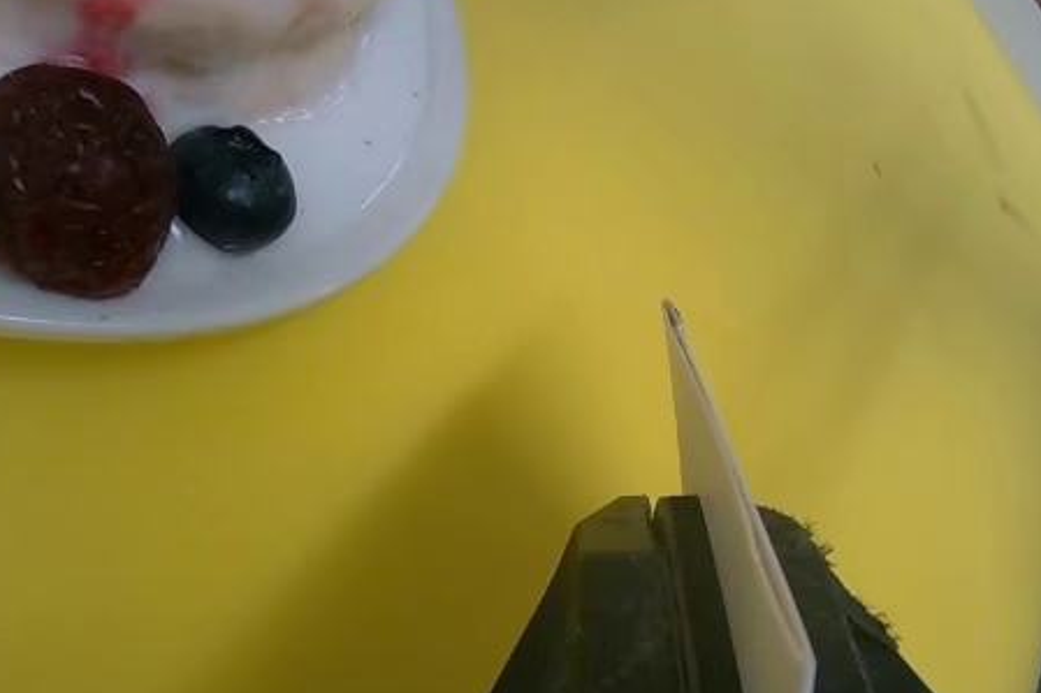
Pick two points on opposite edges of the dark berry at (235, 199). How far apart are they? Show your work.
Actual size ~ 1.3 cm
Edges: (229, 128), (241, 252)
Size in pixels = sqrt((241 - 229)**2 + (252 - 128)**2) = 125 px
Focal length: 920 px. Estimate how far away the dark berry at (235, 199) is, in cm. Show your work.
Depth = focal length * actual size / size in pixels = 920 * 1.3 / 125 = 9.6 cm
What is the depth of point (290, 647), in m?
0.10
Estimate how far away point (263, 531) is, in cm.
9.9
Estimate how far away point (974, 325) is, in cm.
24.6
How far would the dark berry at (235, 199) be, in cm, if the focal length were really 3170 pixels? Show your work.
Depth = focal length * actual size / size in pixels = 3170 * 1.3 / 125 = 33.0 cm
